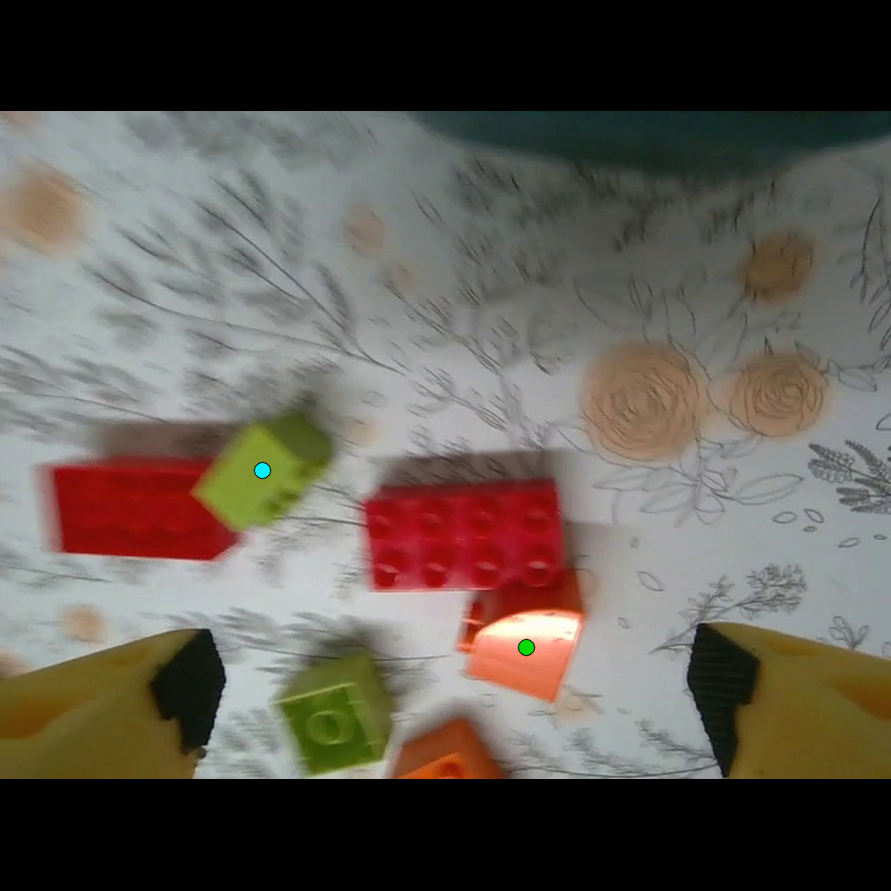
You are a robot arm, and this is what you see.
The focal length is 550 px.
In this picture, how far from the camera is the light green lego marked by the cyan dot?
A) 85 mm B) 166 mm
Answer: B
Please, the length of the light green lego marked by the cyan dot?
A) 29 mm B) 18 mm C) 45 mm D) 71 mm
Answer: C
